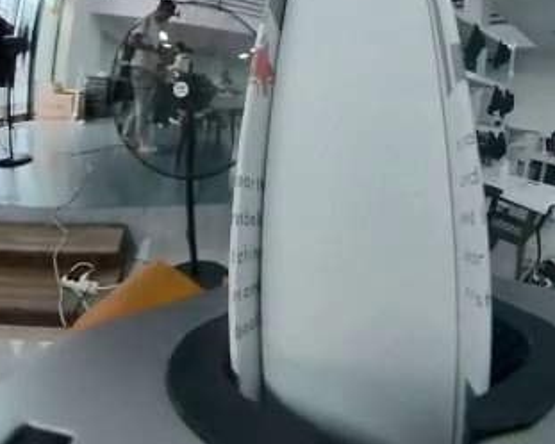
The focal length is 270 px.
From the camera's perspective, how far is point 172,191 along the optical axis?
2.124 meters

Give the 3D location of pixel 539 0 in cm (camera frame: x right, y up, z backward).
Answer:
(313.6, 259.4, -147.8)

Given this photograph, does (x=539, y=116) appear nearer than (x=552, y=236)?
No

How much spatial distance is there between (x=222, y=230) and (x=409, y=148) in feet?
6.651

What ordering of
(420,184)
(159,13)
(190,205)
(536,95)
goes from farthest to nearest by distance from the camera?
(536,95) → (190,205) → (159,13) → (420,184)

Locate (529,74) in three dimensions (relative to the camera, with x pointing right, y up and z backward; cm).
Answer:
(469.1, 256.9, -306.6)

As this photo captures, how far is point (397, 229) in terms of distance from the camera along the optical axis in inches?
3.02

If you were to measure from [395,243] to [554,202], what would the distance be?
180.2 cm

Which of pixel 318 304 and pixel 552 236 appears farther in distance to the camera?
pixel 552 236

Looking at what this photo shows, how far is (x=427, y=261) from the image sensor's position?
0.073m

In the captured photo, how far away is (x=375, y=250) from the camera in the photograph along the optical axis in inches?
3.12

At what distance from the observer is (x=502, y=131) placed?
177.1 centimetres

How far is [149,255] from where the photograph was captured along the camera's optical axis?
1.908m

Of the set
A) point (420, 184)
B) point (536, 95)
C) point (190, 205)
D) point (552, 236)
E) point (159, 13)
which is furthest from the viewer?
point (536, 95)

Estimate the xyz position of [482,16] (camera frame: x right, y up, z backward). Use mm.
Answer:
(2018, 2035, -1647)

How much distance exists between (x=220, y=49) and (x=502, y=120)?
2415 mm

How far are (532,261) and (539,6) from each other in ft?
11.116

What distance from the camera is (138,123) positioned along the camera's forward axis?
1236 millimetres

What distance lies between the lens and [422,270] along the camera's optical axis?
2.92 inches

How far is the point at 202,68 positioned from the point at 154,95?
0.835 ft

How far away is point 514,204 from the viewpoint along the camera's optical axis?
3.868 ft

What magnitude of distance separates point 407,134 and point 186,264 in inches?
71.01

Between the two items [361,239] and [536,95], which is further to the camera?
[536,95]
